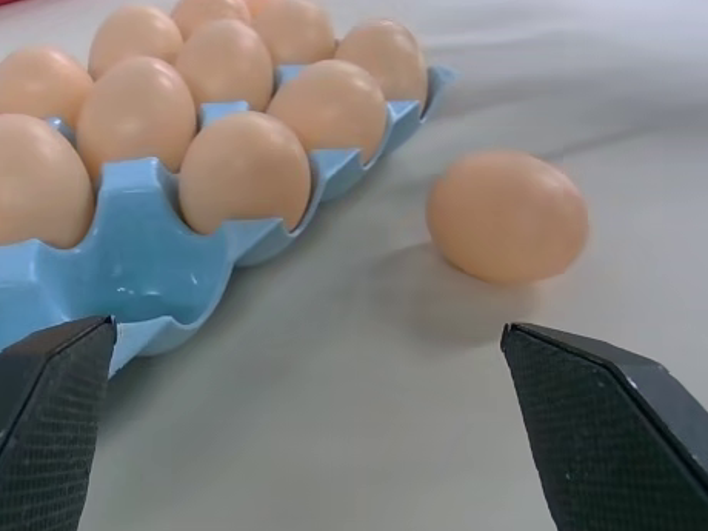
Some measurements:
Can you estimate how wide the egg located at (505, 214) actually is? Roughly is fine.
The estimated width of the egg located at (505, 214) is 0.04 m.
